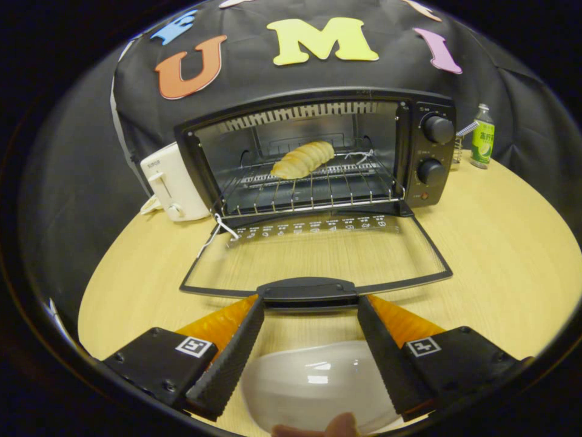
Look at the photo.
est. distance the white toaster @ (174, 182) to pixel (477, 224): 47.5 cm
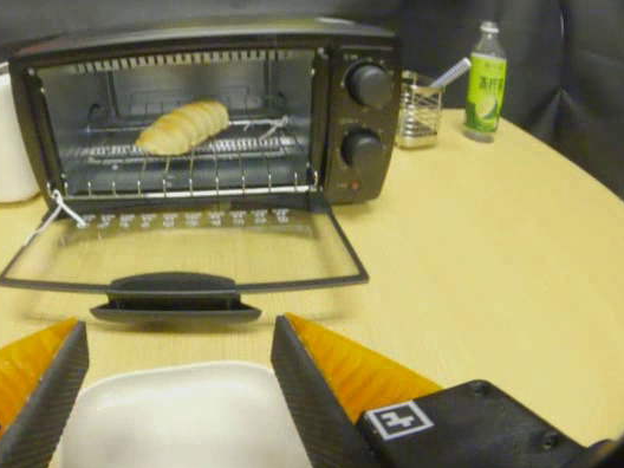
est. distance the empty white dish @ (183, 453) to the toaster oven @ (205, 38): 30.6 cm
